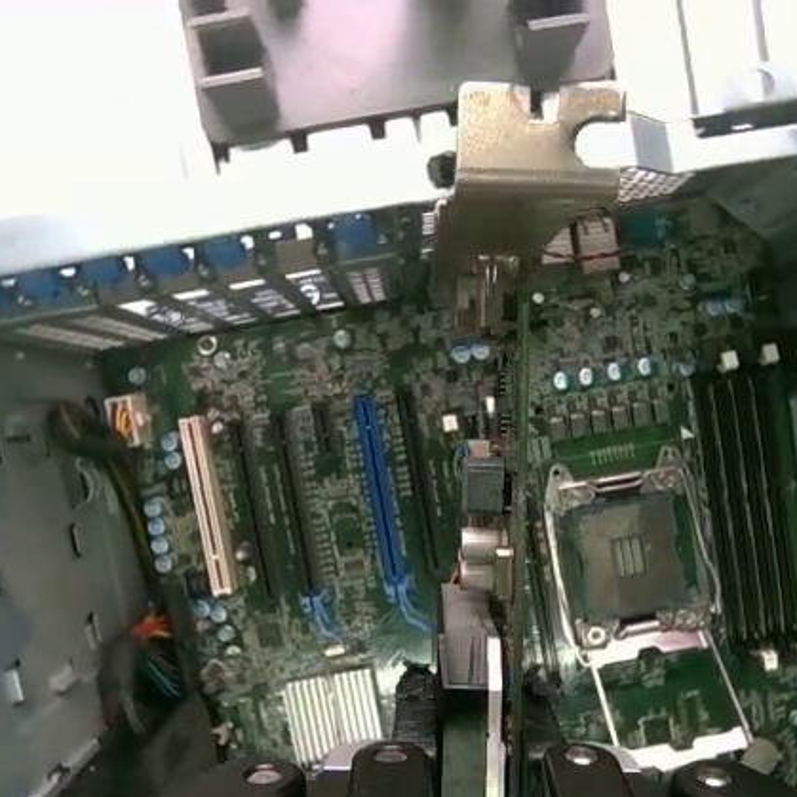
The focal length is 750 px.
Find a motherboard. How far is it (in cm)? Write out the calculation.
Position in the image: (305, 446)
Opposite edges: (192, 598), (794, 487)
Size in the image = √((794 - 192)² + (598 - 487)²) = 612 px
Physical size ≈ 30.3 cm
Distance = focal length · physical size / size in the image = 750 · 30.3 / 612 = 37.1 cm
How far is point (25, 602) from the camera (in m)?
0.266
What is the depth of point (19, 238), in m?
0.209
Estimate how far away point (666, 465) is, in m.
0.370
